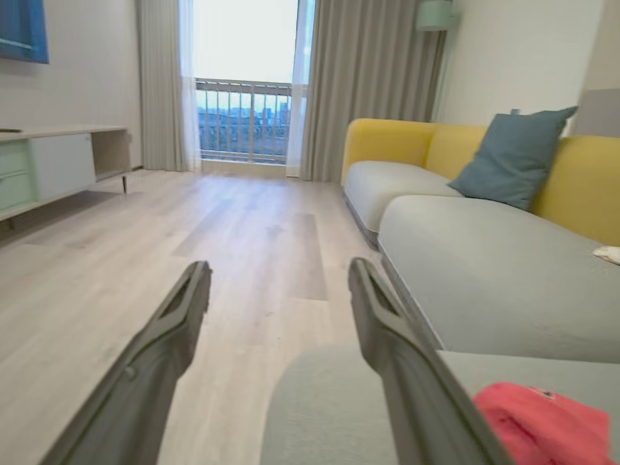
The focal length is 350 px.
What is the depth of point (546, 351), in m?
0.586
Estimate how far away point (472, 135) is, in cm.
206.0
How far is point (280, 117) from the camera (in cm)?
393.9
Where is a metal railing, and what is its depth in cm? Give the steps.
Position in the image: (243, 105)
Edge pixels: (240, 161), (244, 81)
Size in the image = √((244 − 240)² + (161 − 81)²) = 80 px
Physical size ≈ 88.3 cm
Distance = focal length × physical size / size in the image = 350 × 88.3 / 80 = 386.3 cm
